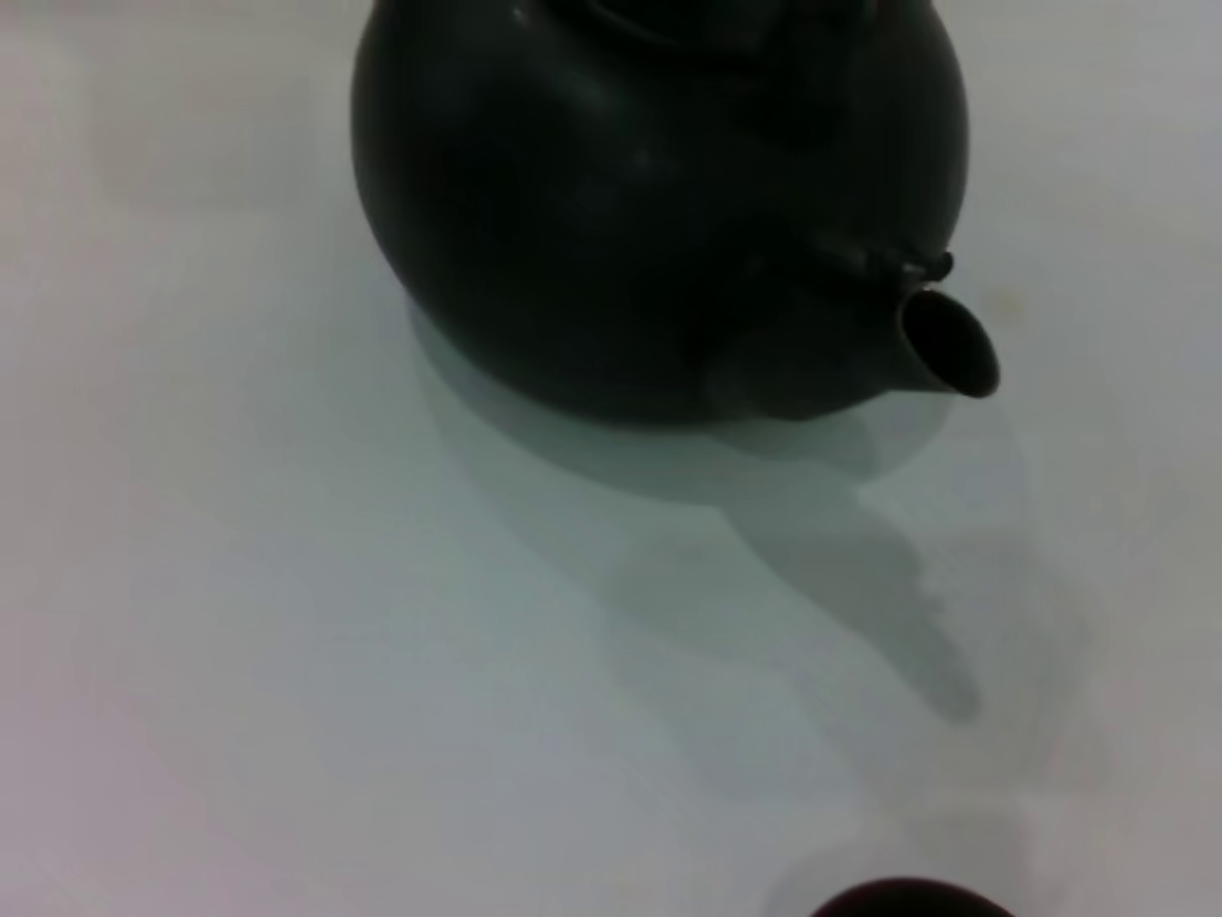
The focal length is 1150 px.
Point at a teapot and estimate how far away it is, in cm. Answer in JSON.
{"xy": [673, 211], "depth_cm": 20.2}
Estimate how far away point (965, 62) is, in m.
0.39
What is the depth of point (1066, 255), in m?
0.33
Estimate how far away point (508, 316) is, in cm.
22.3
